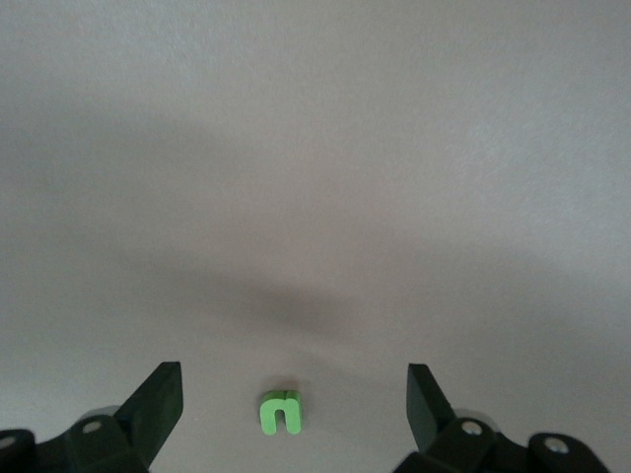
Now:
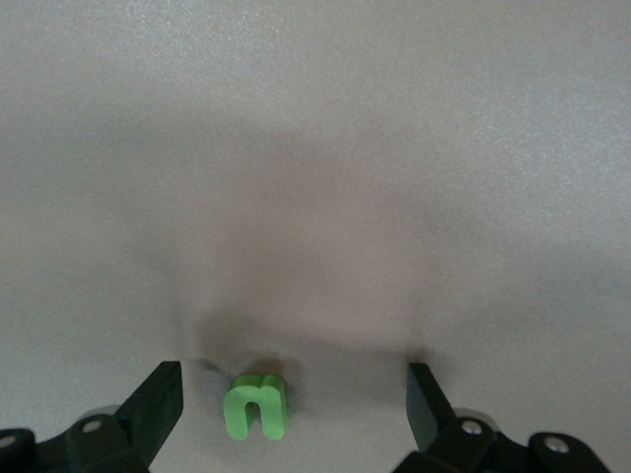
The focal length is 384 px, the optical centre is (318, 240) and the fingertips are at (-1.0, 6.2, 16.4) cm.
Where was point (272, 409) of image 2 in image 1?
[293, 413]
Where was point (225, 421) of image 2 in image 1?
[260, 423]
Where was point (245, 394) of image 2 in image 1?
[274, 404]
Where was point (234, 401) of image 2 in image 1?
[267, 409]
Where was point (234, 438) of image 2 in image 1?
[266, 433]
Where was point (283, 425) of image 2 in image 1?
[300, 424]
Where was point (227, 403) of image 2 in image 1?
[262, 411]
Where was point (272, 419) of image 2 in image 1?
[293, 420]
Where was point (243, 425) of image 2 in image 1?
[273, 425]
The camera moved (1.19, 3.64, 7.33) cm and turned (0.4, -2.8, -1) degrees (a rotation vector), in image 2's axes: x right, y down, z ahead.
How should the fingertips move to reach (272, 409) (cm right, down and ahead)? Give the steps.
Match in image 1: (293, 413)
Lens distortion: small
With the camera's turn undone = (293, 413) rotated by (-0.4, 2.8, 1) degrees = (309, 416)
Shift in x = 309 − 272 = 37 px
Pixels from centre = 309 − 318 = -9 px
Depth = (focal length × move right − pixels from centre × move ahead) / shift = (384 × 1.19 − (-9) × 7.33) / 37 = (456.96 − (-65.97)) / 37 = 522.93 / 37 = 14.1 cm
Right of the camera = (x − centre x) × depth / focal length = (272 − 318) × 14.1 / 384 = -1.7 cm
Down from the camera = (y − centre y) × depth / focal length = (409 − 240) × 14.1 / 384 = 6.2 cm
From the fingertips = (right, down, depth) − fingertips = (-1.7, 6.2, 14.1) − (-1.0, 6.2, 16.4) = (-0.7, 0.0, -2.3) cm
Is that point where the fingertips would close? yes
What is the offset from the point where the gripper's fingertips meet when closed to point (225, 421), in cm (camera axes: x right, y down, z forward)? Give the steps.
Match in image 1: (260, 423)
Lens distortion: small
With the camera's turn undone = (260, 423) rotated by (-0.4, 2.8, 1) degrees = (276, 424)
Shift in x = 276 − 225 = 51 px
Pixels from centre = 276 − 318 = -42 px
Depth = (focal length × move right − pixels from centre × move ahead) / shift = (384 × 1.19 − (-42) × 7.33) / 51 = (456.96 − (-307.86)) / 51 = 764.82 / 51 = 15.0 cm
Right of the camera = (x − centre x) × depth / focal length = (225 − 318) × 15.0 / 384 = -3.6 cm
Down from the camera = (y − centre y) × depth / focal length = (421 − 240) × 15.0 / 384 = 7.1 cm
From the fingertips = (right, down, depth) − fingertips = (-3.6, 7.1, 15.0) − (-1.0, 6.2, 16.4) = (-2.6, 0.9, -1.4) cm
Is that point where the fingertips would close? maybe
